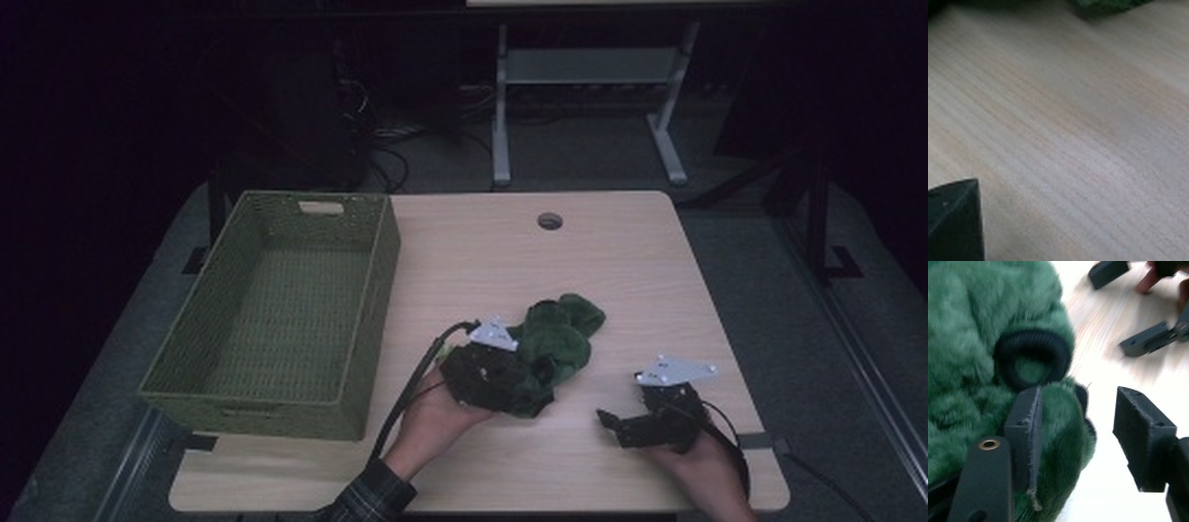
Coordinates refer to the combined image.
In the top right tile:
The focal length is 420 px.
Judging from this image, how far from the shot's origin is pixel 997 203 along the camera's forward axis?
0.364ft

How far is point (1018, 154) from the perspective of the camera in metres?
0.118

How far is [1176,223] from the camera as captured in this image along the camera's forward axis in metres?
0.101

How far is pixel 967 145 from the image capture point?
0.122m

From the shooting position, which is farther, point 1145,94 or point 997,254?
point 1145,94

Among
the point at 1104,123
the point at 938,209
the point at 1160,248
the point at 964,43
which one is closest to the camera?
the point at 938,209

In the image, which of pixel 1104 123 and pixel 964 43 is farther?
pixel 964 43

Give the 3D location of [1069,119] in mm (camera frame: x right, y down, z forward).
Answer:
(3, -3, 123)

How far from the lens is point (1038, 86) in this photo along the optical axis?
131 mm

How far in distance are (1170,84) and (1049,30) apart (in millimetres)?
45

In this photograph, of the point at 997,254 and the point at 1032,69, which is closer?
the point at 997,254

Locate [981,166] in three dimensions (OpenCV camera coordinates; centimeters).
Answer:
(-2.0, 1.0, 11.8)

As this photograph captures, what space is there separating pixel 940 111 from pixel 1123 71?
5.6 centimetres

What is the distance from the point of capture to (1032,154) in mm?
118

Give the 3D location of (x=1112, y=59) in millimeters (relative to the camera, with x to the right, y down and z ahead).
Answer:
(17, -22, 134)

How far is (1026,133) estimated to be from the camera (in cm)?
12.2

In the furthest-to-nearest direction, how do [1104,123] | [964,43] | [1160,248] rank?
[964,43] → [1104,123] → [1160,248]

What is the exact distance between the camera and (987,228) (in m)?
0.108

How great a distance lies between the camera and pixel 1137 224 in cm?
10.3

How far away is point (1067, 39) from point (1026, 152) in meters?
0.043

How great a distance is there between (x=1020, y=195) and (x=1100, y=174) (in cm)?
2.2

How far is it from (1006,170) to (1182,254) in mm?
51

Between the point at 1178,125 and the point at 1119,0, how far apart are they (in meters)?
0.050
